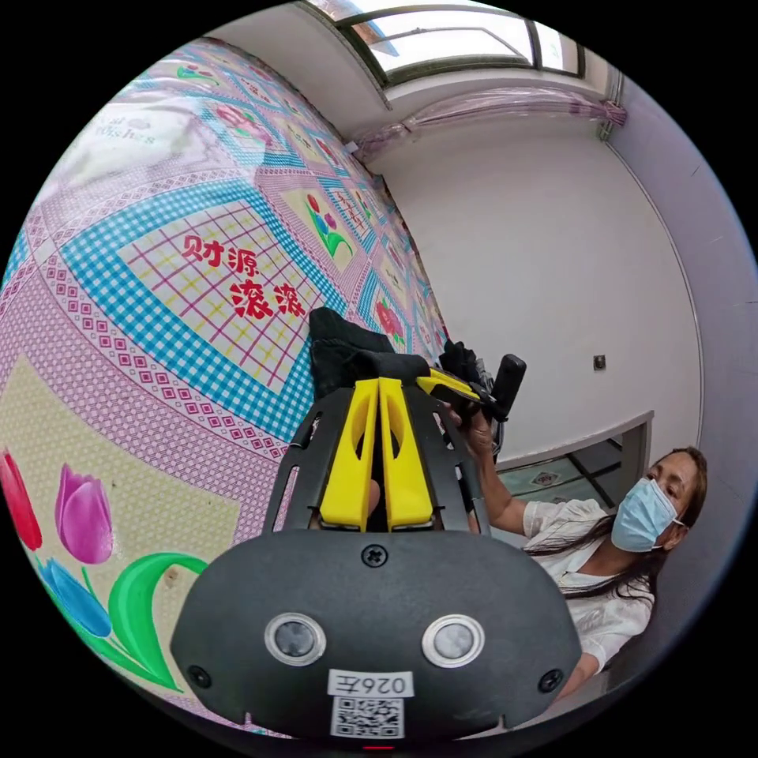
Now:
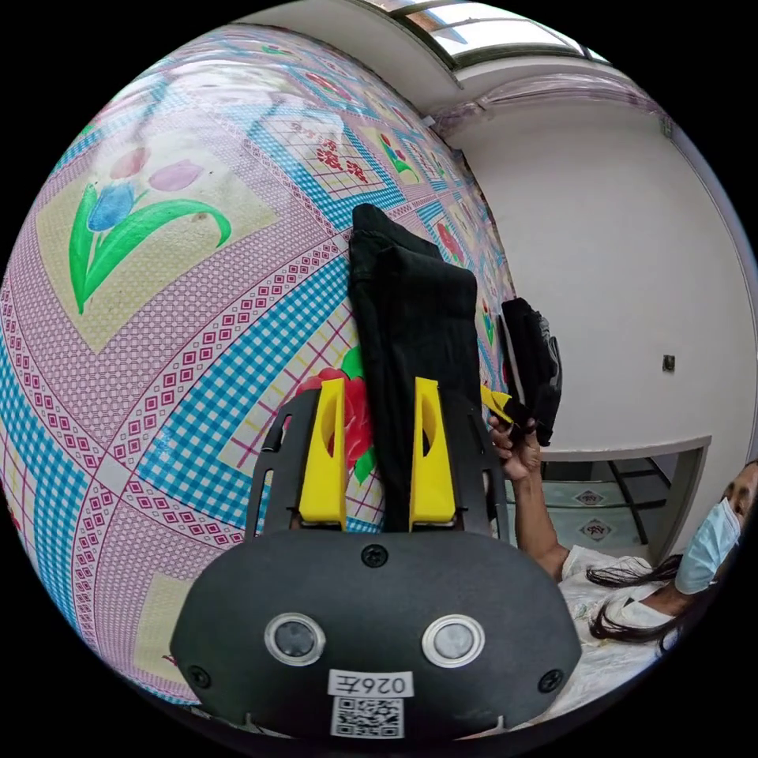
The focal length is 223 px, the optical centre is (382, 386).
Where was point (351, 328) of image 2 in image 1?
hidden
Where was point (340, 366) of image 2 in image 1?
hidden
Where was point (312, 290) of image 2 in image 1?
hidden
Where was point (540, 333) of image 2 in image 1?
[478, 376]
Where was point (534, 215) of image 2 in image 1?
[458, 241]
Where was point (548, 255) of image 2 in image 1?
[473, 281]
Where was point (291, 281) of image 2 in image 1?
hidden
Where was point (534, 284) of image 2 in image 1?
[462, 312]
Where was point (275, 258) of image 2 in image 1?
hidden
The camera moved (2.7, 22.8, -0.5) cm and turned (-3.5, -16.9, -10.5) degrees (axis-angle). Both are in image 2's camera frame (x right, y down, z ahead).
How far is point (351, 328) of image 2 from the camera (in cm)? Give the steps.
Match in image 1: hidden, so can't triangulate
Estimated depth ≈ 23.3 cm
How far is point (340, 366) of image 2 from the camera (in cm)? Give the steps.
Match in image 1: hidden, so can't triangulate
Estimated depth ≈ 21.7 cm
